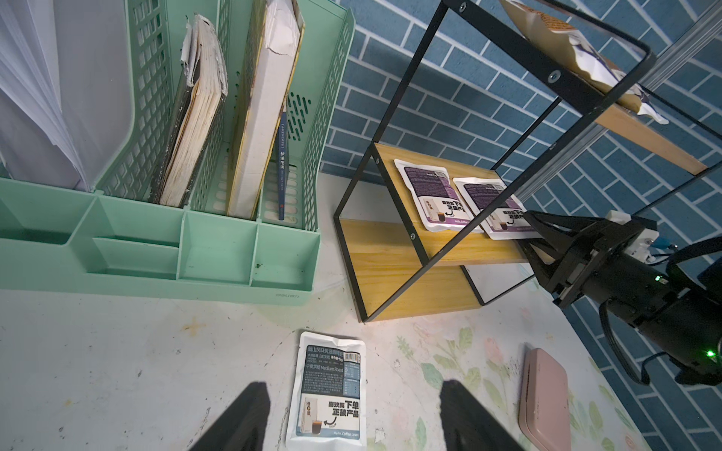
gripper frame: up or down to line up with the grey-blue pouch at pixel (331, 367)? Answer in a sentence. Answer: Move the gripper down.
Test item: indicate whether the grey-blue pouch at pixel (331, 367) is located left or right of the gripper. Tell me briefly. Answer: Left.
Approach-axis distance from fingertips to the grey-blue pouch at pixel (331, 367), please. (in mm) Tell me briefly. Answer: 168 millimetres from the fingertips.
